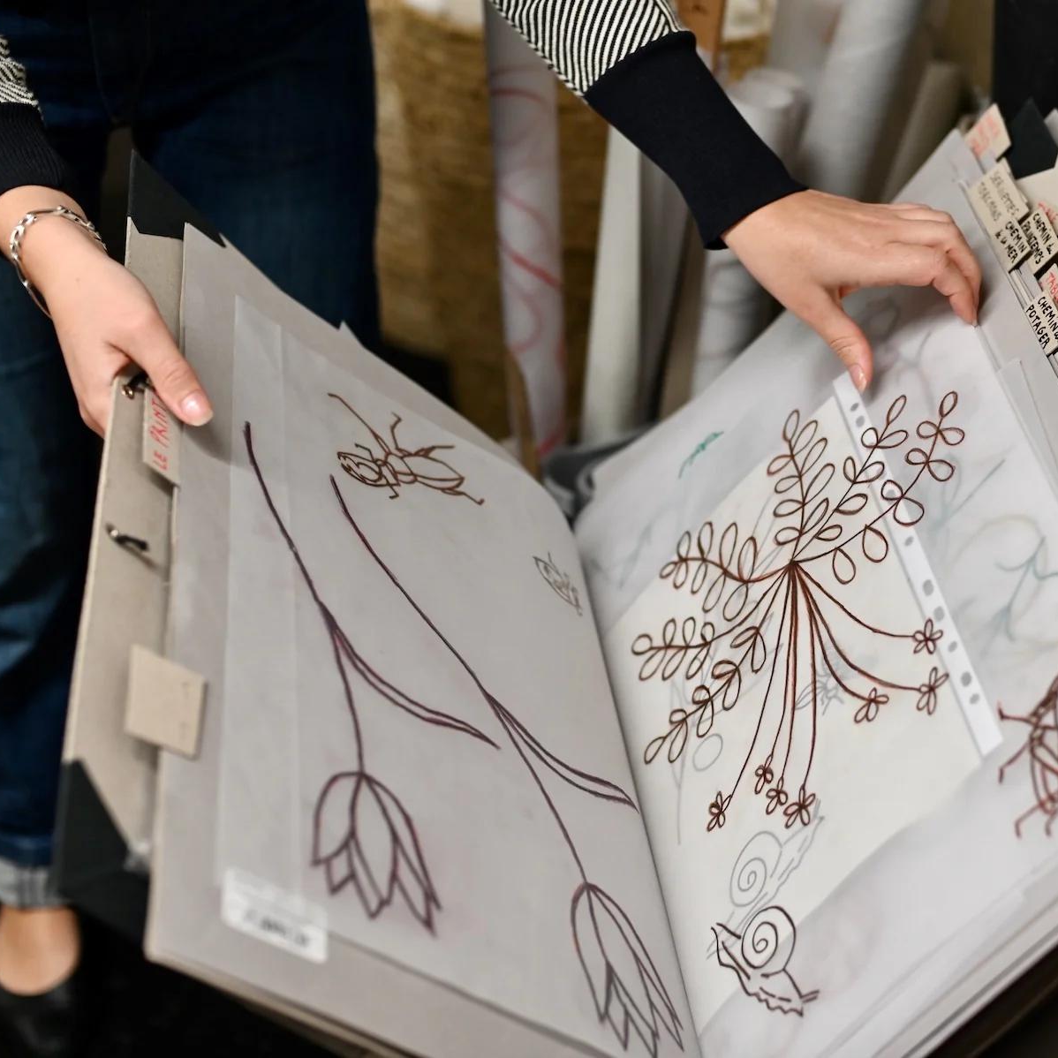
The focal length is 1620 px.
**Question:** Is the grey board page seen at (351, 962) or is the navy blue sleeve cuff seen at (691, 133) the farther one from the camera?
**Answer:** the navy blue sleeve cuff

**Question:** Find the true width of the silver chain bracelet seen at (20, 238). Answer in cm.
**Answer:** 6.0 centimeters

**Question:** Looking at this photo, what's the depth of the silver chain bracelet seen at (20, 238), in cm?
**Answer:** 102.6 centimeters

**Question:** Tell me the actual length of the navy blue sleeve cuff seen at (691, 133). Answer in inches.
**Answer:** 5.6 inches

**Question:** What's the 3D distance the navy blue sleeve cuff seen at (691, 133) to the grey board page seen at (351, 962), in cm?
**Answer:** 61.9 centimeters

